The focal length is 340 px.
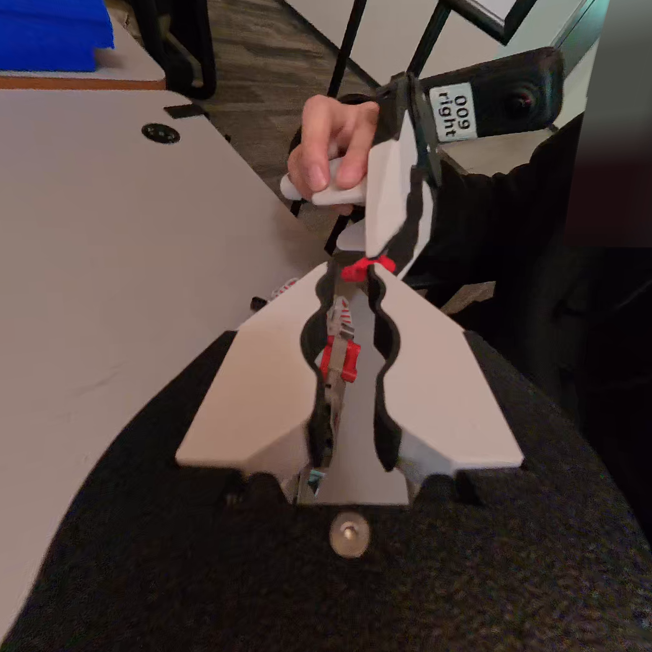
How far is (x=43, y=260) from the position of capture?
0.25 m

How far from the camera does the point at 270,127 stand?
5.678 ft

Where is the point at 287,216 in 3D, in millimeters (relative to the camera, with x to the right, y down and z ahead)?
(-40, -119, 355)

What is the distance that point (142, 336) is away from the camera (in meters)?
0.24

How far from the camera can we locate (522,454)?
2.53 inches

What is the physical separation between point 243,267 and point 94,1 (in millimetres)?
295

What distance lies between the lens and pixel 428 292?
0.62 meters

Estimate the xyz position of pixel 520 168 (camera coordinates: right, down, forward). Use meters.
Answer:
(0.221, -0.181, 0.354)

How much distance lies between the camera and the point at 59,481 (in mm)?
194

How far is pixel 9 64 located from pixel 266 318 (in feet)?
1.42

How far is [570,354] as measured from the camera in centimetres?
28.6

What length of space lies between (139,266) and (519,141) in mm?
3061

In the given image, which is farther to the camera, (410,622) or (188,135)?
(188,135)

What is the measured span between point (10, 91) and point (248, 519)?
0.45m

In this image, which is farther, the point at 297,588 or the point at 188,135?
the point at 188,135

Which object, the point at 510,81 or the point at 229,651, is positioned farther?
the point at 510,81

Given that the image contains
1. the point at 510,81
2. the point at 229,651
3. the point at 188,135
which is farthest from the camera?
the point at 188,135

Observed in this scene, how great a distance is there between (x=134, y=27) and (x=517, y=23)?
0.80 meters

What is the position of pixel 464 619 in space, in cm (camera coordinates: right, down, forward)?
(1.7, 3.6, 4.4)

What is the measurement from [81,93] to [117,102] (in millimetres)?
30

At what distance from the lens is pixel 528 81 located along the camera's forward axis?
0.610ft

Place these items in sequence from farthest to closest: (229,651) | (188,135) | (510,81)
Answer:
(188,135)
(510,81)
(229,651)

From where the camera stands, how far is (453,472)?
0.208 ft
